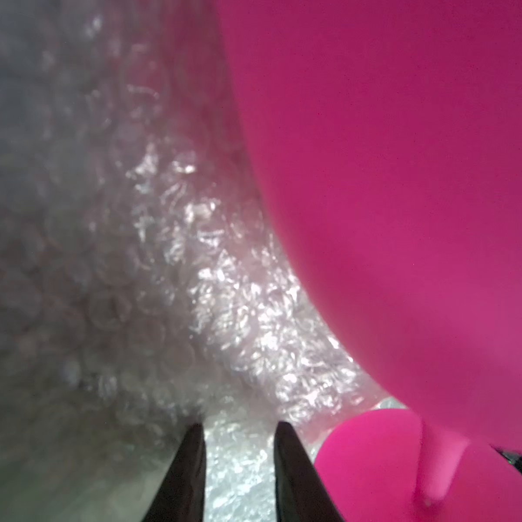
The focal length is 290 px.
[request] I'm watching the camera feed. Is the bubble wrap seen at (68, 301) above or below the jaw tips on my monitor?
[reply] above
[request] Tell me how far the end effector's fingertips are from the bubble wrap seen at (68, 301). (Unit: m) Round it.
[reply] 0.06 metres
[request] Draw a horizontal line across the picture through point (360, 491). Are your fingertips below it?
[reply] no
